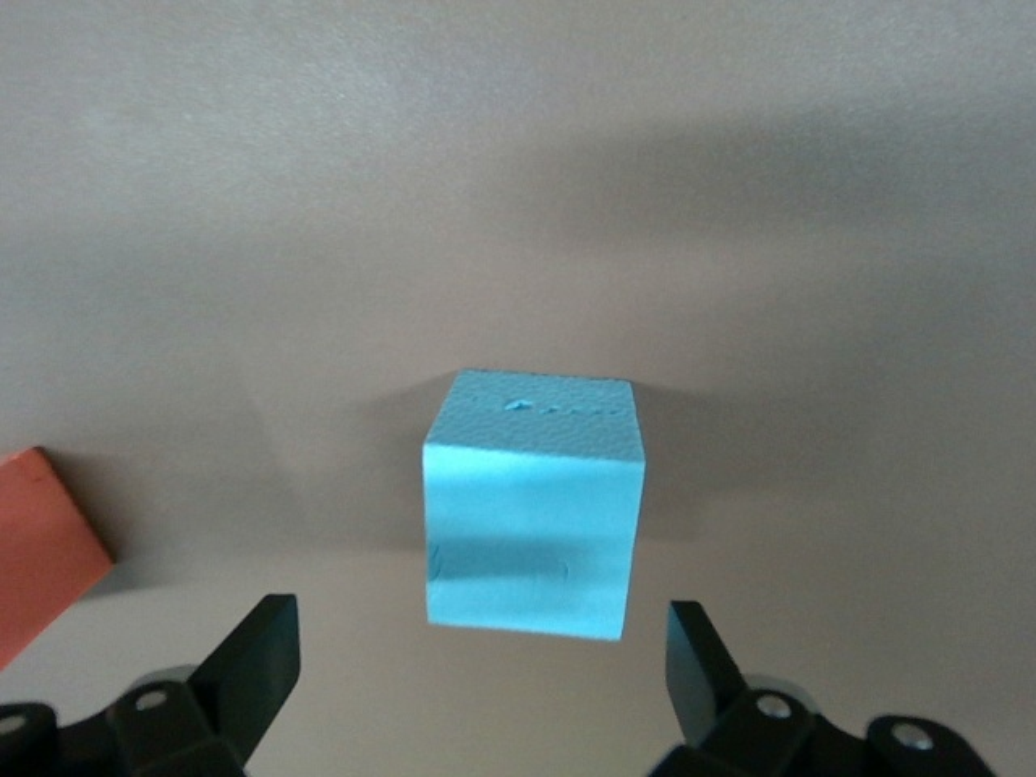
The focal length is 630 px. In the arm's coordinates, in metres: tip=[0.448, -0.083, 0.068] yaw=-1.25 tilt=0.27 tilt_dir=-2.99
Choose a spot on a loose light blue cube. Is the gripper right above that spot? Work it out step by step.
Loose light blue cube: at (534, 518)
Where the gripper would land: (490, 587)
Gap right in the image ≈ 0.013 m
Gap up in the image ≈ 0.023 m
Image right, in the arm's axes = (cos(yaw), sin(yaw)) = (cos(-1.25), sin(-1.25)) = (0.315, -0.949)
Image up, in the arm's axes = (-sin(yaw), cos(yaw)) = (0.949, 0.315)
Move = gap right × image right + gap up × image up = 0.013 × (0.315, -0.949) + 0.023 × (0.949, 0.315) = (0.026, -0.005) m
Goal = tip + move = (0.448, -0.083) + (0.026, -0.005) = (0.474, -0.088) m
Distance to move = √(0.026² + (-0.005)²) = 0.026 m
Lined up (within 0.02 m)? 0.026 ≥ 0.02, so no
